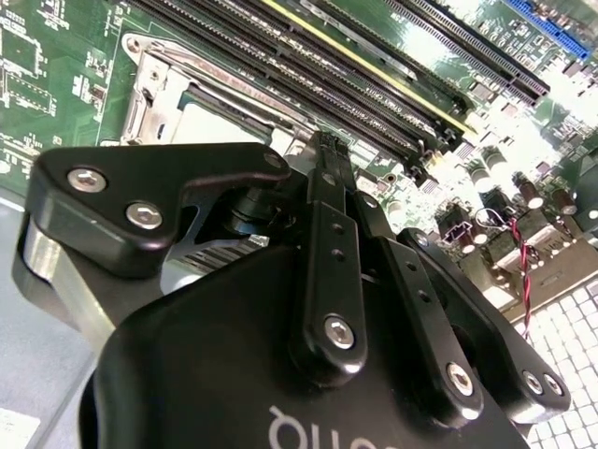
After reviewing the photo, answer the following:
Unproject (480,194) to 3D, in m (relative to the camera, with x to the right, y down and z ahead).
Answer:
(0.090, -0.014, 0.181)

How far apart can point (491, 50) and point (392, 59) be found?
35mm

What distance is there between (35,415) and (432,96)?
214 millimetres

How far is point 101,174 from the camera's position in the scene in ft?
0.256

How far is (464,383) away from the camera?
2.88 inches

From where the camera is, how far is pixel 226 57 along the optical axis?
148 millimetres

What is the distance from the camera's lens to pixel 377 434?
2.49 inches

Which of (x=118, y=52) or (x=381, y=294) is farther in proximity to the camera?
(x=118, y=52)

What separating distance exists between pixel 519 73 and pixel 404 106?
4.2 cm

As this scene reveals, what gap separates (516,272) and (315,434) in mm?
170

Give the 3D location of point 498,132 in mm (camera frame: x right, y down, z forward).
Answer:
(88, -39, 160)

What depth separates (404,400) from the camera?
72 mm

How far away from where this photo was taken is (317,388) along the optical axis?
0.065 meters

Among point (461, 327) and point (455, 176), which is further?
point (455, 176)

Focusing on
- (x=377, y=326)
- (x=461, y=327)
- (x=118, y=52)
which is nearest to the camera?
(x=377, y=326)

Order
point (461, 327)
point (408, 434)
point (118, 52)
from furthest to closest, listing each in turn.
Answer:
point (118, 52), point (461, 327), point (408, 434)

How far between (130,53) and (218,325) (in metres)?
0.137

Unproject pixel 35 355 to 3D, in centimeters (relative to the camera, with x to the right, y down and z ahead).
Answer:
(-12.2, 6.2, 17.1)

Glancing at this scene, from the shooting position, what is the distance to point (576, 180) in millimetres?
170

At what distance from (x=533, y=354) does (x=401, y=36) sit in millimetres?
117

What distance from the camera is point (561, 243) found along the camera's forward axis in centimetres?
17.4

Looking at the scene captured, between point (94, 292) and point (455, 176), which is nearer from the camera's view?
point (94, 292)

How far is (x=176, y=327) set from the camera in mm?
62
